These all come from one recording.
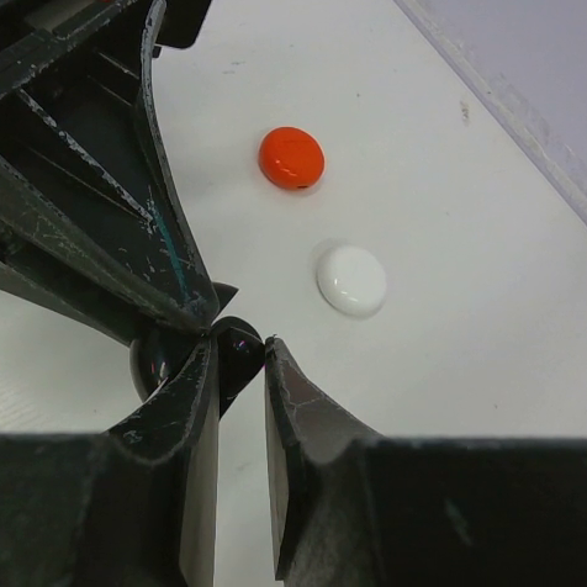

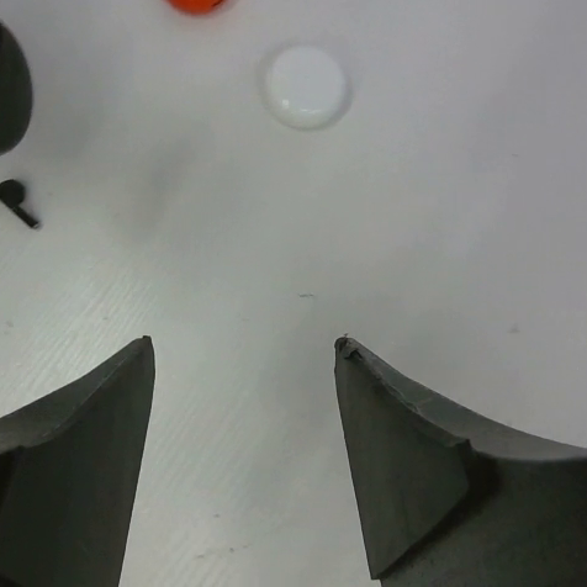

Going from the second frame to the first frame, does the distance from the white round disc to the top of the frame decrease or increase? Increase.
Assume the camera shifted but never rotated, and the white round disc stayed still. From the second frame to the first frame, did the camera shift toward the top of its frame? Yes.
